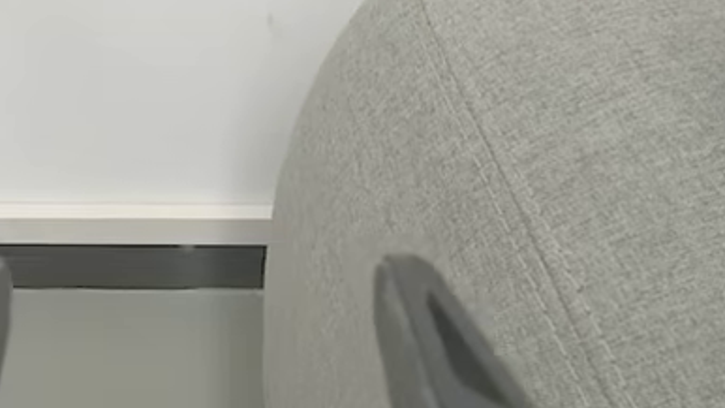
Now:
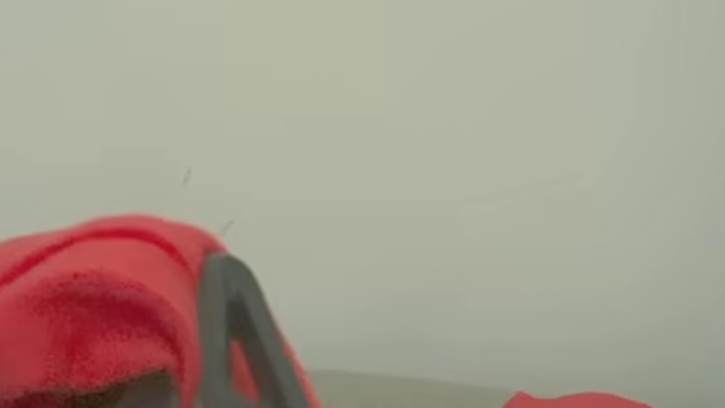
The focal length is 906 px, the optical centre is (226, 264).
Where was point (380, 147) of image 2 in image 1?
out of view
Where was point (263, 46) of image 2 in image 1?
out of view
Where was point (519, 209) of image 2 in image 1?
out of view
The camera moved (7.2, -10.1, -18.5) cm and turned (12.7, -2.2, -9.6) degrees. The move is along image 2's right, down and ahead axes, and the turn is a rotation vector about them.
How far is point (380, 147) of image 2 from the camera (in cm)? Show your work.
Same point in image 1: out of view, so can't triangulate
Depth ≈ 60.7 cm
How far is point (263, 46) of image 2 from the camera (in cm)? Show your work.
Same point in image 1: out of view, so can't triangulate
Depth ≈ 58.5 cm
